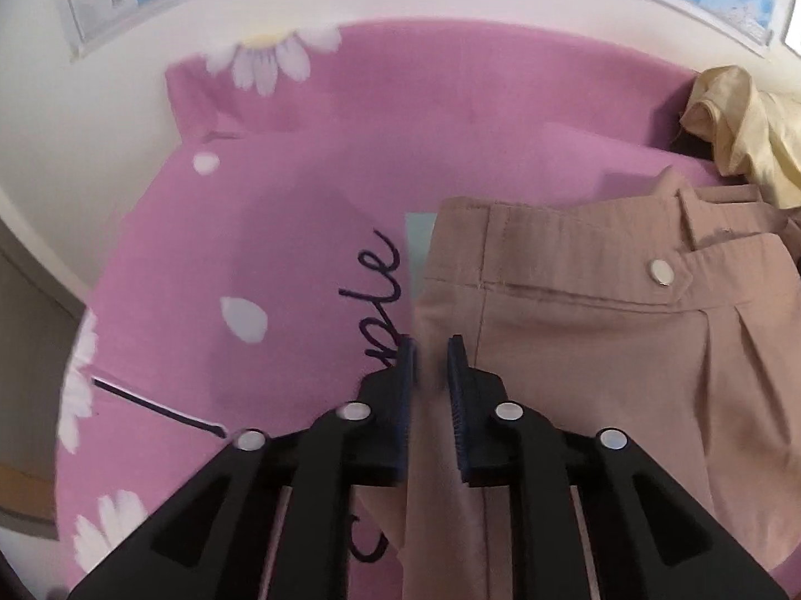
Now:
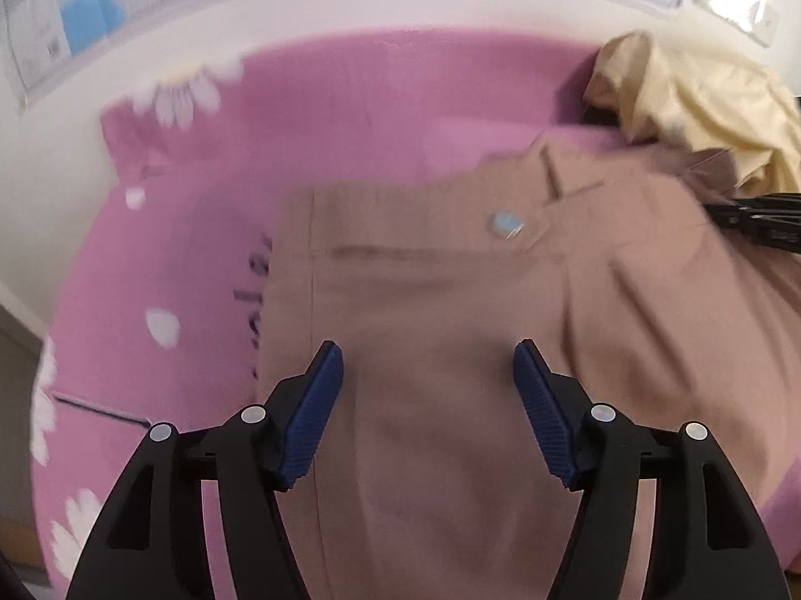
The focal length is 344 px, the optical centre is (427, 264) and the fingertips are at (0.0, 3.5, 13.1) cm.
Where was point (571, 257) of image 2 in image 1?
[711, 312]
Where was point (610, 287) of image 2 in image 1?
[739, 345]
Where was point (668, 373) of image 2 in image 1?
[774, 429]
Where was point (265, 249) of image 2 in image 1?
[378, 245]
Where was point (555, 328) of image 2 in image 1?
[693, 382]
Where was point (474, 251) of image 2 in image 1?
[636, 299]
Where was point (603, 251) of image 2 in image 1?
[735, 308]
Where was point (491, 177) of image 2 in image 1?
[642, 217]
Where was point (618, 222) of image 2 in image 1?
[745, 279]
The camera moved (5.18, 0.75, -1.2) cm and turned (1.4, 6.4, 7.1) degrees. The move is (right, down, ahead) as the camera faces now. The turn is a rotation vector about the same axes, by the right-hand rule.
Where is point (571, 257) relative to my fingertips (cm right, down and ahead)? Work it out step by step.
Same point in image 1: (711, 312)
Lens distortion: too large to triangulate
Estimated depth ≈ 15.7 cm
Right of the camera ≈ 7.0 cm
Down from the camera ≈ -0.4 cm
From the fingertips = (right, down, depth) - fingertips = (7.0, -0.4, 15.7) - (0.0, 3.5, 13.1) = (7.0, -3.9, 2.6) cm
Between the fingers? no
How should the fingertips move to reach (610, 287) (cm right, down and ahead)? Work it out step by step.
Same point in image 1: (739, 345)
Lens distortion: too large to triangulate
Estimated depth ≈ 14.8 cm
Right of the camera ≈ 8.8 cm
Down from the camera ≈ 1.1 cm
From the fingertips = (right, down, depth) - fingertips = (8.8, 1.1, 14.8) - (0.0, 3.5, 13.1) = (8.8, -2.4, 1.7) cm
Between the fingers? no
